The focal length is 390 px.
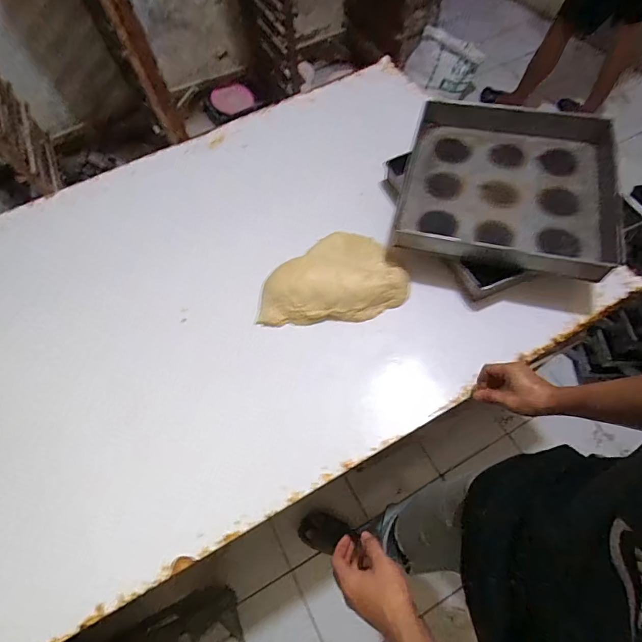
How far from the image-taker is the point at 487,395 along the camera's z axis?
682 mm

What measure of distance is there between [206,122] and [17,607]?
2.199 meters

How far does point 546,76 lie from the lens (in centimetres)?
208.5

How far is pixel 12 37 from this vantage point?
169.0 centimetres

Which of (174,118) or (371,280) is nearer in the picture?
(371,280)

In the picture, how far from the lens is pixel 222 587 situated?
1.260 meters

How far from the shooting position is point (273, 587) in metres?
1.277

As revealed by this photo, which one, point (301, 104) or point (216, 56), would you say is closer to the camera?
point (301, 104)

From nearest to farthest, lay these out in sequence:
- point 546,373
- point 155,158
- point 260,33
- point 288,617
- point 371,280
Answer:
point 371,280, point 155,158, point 288,617, point 546,373, point 260,33

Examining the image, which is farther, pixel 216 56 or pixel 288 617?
pixel 216 56

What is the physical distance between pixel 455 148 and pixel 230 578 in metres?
1.437

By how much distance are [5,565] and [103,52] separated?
1.954 metres

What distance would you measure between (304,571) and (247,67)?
88.93 inches

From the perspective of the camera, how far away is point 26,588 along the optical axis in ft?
3.432

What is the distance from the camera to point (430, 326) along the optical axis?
0.868m

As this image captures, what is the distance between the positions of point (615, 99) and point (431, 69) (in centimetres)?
100.0

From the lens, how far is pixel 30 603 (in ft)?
3.406

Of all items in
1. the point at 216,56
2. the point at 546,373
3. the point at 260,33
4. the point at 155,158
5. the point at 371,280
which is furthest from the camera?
the point at 216,56

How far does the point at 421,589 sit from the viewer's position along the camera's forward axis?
4.146ft

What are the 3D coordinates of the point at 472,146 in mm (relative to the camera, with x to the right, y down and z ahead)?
(368, -425, 956)

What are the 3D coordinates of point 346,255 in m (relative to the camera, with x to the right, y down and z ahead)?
(0.055, -0.140, 0.839)

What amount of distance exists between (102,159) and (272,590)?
6.733ft

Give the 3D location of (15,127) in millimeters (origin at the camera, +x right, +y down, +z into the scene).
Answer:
(-1232, -778, 1581)
